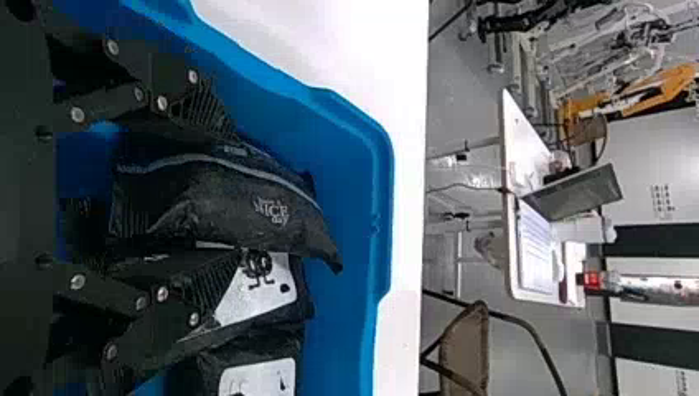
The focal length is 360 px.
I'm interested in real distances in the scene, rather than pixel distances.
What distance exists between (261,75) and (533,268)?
3.385 feet

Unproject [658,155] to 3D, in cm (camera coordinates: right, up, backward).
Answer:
(558.4, 74.7, -651.0)

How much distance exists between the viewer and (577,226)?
124.1 centimetres

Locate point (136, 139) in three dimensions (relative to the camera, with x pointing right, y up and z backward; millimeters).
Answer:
(-109, 28, -177)

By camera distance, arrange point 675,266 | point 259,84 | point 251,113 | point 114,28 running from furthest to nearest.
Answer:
point 675,266
point 251,113
point 259,84
point 114,28

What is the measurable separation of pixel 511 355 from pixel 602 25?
385.9cm

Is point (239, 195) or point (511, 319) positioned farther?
point (511, 319)

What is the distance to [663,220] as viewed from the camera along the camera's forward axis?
6440 mm

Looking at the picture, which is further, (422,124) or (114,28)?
(422,124)

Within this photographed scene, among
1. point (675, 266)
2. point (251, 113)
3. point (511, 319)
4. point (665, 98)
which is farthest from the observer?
point (675, 266)

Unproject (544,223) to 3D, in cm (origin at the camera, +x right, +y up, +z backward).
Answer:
(63.2, -9.0, -118.2)

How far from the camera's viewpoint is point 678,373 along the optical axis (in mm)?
6172

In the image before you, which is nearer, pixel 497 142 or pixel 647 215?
pixel 497 142

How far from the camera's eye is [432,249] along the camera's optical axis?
6.782 feet

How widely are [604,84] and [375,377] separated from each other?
518.5 centimetres

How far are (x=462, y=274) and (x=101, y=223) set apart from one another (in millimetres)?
2416

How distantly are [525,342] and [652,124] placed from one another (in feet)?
18.452

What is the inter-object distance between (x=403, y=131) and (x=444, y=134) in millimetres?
2044

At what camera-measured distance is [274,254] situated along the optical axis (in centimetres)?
23.1

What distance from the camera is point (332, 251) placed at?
22.4cm

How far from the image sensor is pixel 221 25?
250 mm

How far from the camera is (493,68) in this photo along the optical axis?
3.180 meters

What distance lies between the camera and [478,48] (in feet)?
9.964
